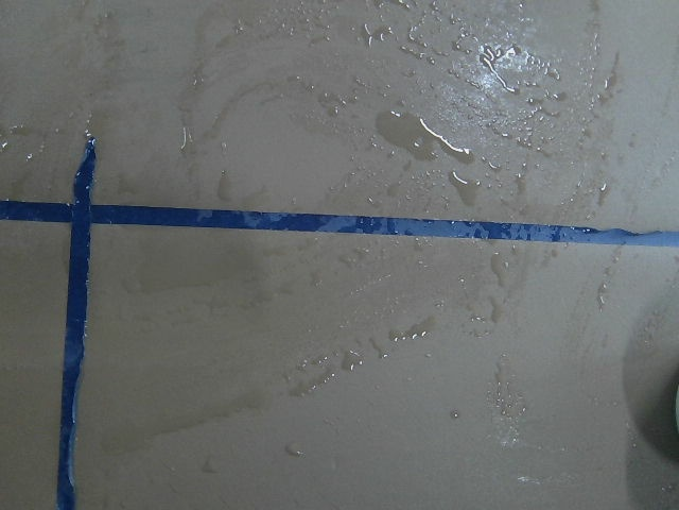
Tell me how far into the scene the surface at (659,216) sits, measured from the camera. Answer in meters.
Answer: 0.313 m.
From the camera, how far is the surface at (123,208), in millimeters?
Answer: 263 mm.
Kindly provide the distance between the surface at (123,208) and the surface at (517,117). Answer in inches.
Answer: 9.2 in.
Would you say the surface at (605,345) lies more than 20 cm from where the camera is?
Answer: Yes.
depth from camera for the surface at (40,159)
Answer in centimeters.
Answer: 25.7 cm.
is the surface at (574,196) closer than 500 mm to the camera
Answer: Yes.
